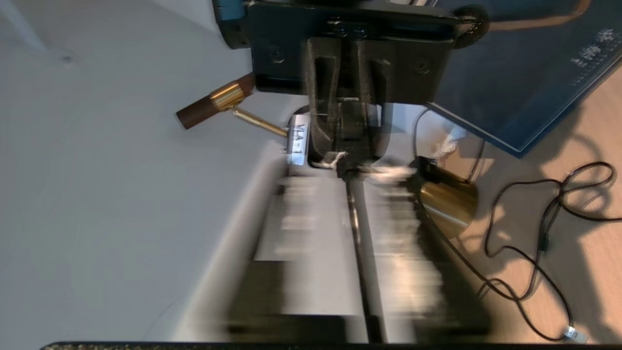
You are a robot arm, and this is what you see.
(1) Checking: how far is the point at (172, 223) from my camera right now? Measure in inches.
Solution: 18.1 inches.
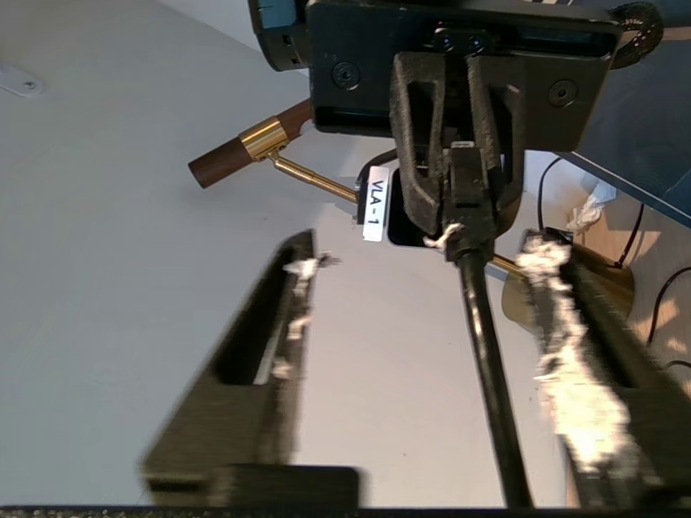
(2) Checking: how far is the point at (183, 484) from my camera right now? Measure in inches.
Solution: 2.6 inches.
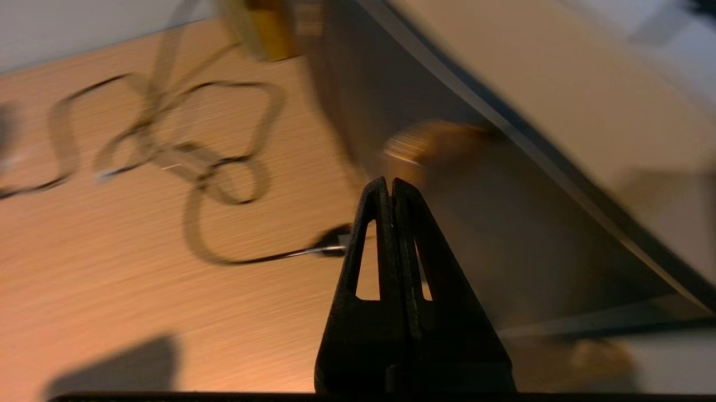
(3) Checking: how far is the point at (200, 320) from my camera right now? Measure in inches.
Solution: 14.1 inches.
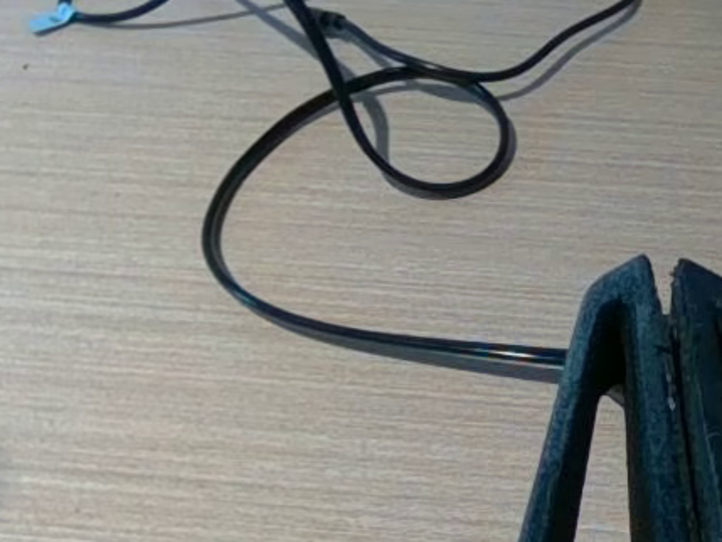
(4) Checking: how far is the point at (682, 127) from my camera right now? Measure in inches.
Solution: 14.4 inches.
